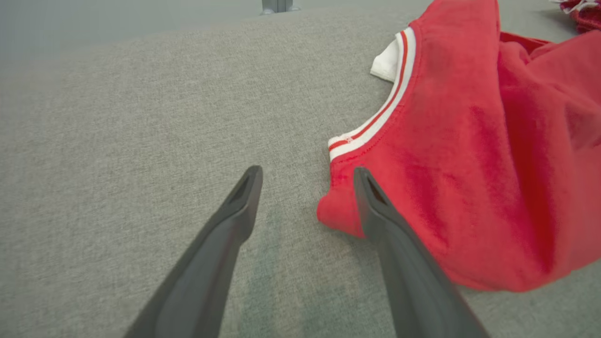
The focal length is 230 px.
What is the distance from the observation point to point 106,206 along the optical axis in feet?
0.448

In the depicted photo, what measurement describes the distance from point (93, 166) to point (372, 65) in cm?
23.7

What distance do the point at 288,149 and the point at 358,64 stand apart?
0.382 feet

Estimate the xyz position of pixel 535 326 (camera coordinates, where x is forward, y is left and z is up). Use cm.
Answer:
(11.4, -12.9, -9.1)

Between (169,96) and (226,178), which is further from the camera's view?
(169,96)

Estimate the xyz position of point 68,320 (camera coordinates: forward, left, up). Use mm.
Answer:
(106, 117, -81)

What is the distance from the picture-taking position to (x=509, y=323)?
0.375 ft

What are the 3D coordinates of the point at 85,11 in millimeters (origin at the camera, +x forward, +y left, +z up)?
(426, 427, 299)

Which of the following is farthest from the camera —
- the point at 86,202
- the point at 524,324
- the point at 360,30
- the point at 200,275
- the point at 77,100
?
the point at 360,30

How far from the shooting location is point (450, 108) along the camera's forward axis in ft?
0.413

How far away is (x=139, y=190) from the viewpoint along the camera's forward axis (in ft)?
0.466

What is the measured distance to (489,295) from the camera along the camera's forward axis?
0.393 ft

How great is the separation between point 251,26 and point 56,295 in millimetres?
279

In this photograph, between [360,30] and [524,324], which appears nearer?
[524,324]

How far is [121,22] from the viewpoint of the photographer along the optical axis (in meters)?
0.462

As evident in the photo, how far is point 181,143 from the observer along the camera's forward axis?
0.161m

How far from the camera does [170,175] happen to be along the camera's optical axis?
14.8 centimetres

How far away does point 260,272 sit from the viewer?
0.121 meters

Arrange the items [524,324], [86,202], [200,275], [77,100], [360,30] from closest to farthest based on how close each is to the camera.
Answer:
1. [200,275]
2. [524,324]
3. [86,202]
4. [77,100]
5. [360,30]

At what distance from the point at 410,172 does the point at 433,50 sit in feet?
0.313

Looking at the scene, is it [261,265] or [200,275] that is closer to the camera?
[200,275]

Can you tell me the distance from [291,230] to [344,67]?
6.11 inches

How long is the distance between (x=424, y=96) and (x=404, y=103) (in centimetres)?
1.3
